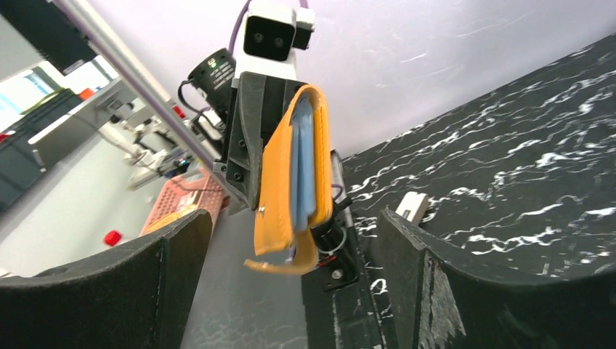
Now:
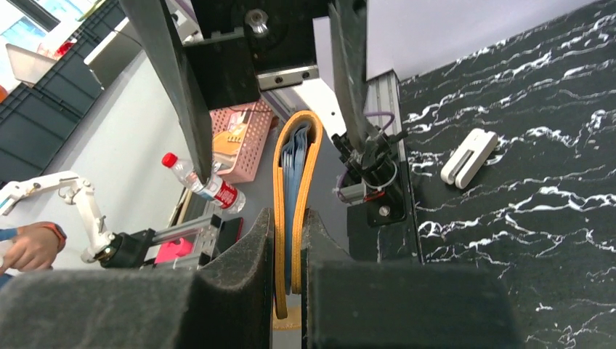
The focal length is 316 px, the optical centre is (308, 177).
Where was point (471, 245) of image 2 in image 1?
hidden
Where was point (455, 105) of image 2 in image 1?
[390, 175]
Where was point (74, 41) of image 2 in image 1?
[11, 132]
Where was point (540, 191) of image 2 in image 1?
[469, 239]
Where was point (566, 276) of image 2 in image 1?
hidden
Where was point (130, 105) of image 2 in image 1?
[66, 196]
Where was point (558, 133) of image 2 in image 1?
[475, 191]
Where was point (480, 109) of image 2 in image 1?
[411, 177]
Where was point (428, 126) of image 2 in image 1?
[370, 194]
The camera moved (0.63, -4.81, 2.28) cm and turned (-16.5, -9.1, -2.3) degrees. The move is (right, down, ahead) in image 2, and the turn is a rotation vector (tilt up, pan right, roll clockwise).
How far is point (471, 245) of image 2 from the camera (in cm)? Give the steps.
Match in image 1: hidden, so can't triangulate
Estimated depth ≈ 44.9 cm
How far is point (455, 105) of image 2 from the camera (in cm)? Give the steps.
Match in image 1: (390, 175)
Lens distortion: small
Without the rotation = (390, 175) rotated by (16.5, 9.1, 2.3) degrees = (454, 83)
Shift in y = 83 − 105 = -22 px
Pixels from centre = 83 − 177 = -94 px
Depth = (focal length × move down − pixels from centre × move ahead) / shift = (316 × (-4.81) − (-94) × 2.28) / (-22) = (-1519.96 − (-214.32)) / (-22) = -1305.64 / (-22) = 59.3 cm
